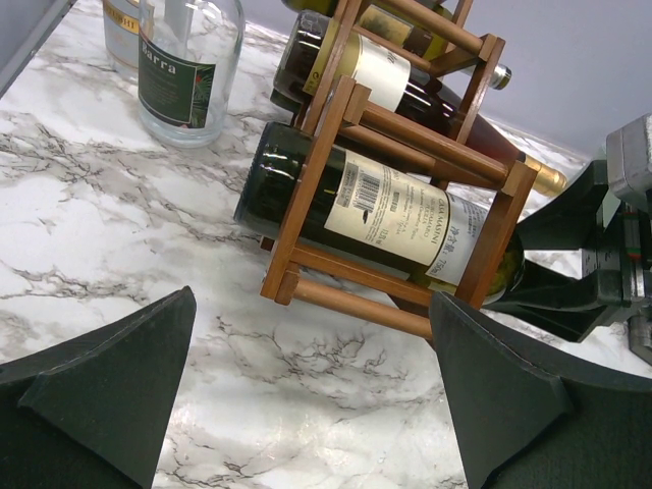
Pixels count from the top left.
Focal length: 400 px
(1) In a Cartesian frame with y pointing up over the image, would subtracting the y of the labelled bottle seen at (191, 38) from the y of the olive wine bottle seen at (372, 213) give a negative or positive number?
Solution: negative
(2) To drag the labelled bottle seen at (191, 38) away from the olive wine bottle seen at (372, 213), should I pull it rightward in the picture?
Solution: no
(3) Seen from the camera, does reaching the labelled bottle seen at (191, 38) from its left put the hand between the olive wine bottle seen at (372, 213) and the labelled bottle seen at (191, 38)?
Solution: no
